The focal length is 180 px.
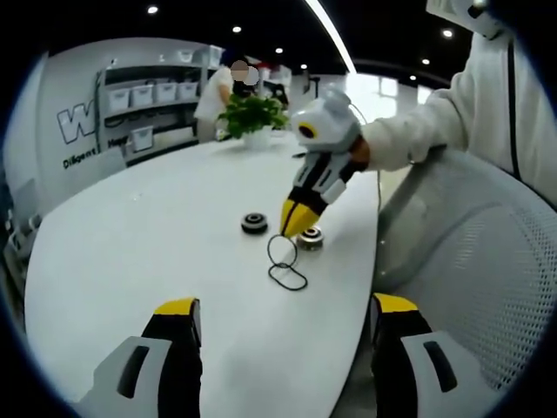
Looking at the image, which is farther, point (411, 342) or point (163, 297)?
point (163, 297)

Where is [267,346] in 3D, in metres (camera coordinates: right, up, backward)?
(-0.015, -0.122, -0.139)

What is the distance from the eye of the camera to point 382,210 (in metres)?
0.38

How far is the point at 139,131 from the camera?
5.090 ft

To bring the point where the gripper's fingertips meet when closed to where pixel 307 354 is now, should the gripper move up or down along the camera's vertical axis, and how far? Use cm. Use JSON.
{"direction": "down", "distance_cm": 7.0}

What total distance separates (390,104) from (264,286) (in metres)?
5.27

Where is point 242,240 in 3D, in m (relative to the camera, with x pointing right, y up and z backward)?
(-0.063, -0.041, -0.276)

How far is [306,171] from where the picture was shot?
25.3cm

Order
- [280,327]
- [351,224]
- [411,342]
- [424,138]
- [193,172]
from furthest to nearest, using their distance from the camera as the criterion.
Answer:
[193,172]
[351,224]
[424,138]
[280,327]
[411,342]

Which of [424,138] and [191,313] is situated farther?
[424,138]

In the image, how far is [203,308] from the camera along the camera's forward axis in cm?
16.9

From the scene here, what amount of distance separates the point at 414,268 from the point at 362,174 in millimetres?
466

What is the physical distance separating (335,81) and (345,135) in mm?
5242

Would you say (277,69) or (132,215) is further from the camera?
(277,69)

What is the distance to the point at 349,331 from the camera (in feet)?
0.49

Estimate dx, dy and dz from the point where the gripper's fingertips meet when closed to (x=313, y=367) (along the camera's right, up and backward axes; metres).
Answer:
(0.023, -0.077, -0.005)

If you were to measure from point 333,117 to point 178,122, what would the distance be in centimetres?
294.9

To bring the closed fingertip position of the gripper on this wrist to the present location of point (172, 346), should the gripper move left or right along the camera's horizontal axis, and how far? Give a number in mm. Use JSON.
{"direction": "left", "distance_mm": 51}

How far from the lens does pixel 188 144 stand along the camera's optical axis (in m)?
2.25

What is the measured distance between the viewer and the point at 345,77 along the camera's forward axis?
148.15 inches

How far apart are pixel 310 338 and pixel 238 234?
192 millimetres

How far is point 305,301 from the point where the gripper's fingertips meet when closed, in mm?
82

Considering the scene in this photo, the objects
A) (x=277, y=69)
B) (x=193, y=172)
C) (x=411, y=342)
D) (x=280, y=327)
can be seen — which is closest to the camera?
(x=411, y=342)

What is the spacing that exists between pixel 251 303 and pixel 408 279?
0.662 ft

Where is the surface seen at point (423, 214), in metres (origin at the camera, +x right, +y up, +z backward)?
(0.221, -0.001, -0.231)

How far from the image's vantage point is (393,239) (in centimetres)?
29.4

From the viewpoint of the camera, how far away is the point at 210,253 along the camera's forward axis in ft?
0.81
